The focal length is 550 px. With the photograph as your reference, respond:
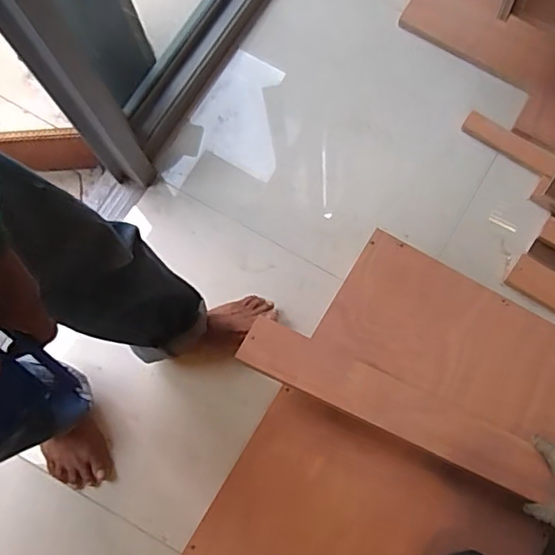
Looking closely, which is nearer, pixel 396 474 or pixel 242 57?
pixel 396 474

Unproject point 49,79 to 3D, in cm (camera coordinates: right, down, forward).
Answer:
(-32.0, -27.5, 87.9)

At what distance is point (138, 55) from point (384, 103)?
0.500 meters

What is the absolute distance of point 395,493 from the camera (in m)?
0.803

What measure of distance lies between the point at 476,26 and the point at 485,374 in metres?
0.758

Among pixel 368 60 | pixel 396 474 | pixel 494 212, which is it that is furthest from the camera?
pixel 368 60

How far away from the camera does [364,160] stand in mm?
1156

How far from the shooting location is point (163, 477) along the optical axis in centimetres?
100.2

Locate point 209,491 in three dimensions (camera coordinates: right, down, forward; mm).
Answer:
(-124, 396, 988)

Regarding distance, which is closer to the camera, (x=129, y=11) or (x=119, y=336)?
(x=119, y=336)

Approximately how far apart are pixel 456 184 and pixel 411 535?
0.689m

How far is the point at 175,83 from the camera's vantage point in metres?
1.224

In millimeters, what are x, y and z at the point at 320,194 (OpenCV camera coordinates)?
(95, -166, 1172)

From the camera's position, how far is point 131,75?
1.195 metres

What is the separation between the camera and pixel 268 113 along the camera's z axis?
1.197 m

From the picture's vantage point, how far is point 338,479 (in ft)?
2.681

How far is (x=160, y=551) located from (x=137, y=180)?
71.0 cm

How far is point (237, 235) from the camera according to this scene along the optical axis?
3.750ft

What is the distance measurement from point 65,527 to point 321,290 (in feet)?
2.099

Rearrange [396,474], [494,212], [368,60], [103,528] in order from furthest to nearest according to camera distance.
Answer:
[368,60] → [494,212] → [103,528] → [396,474]

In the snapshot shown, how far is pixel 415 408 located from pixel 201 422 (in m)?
0.444

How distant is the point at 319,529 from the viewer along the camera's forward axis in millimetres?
801

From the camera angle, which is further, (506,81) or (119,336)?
(506,81)
